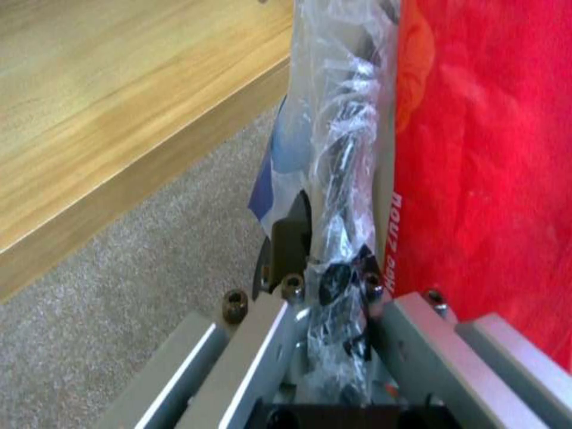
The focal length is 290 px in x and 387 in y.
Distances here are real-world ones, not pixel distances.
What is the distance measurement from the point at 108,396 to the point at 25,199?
17.9cm

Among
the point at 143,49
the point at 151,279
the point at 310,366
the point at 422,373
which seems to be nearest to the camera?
the point at 422,373

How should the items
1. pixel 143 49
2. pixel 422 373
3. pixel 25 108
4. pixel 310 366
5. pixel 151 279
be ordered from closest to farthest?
1. pixel 422 373
2. pixel 310 366
3. pixel 25 108
4. pixel 143 49
5. pixel 151 279

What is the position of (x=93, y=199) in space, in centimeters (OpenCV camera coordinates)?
(-19.2, -1.2, 29.1)

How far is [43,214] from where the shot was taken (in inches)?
10.42

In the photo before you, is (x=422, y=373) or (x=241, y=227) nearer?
(x=422, y=373)

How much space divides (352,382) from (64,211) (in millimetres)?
292

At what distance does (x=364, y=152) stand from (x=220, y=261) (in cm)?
30.2

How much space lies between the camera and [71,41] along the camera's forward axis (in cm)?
30.3

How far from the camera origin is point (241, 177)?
0.411m

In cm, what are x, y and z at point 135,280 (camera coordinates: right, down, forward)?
(-18.3, 6.0, 35.6)

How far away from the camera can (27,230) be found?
0.259m

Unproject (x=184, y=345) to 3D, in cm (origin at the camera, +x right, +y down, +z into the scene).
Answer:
(-2.6, 2.6, 7.7)

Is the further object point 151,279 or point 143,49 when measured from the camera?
point 151,279

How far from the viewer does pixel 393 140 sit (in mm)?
124

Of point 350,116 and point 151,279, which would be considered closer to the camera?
point 350,116

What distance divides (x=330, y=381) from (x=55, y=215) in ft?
0.939

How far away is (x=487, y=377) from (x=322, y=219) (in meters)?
0.061

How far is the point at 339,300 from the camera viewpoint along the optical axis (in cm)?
10.4

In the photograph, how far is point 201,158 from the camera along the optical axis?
0.399 meters

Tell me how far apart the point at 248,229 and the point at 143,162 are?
0.148m

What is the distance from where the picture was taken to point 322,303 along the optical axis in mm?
104

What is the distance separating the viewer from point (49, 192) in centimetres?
26.9
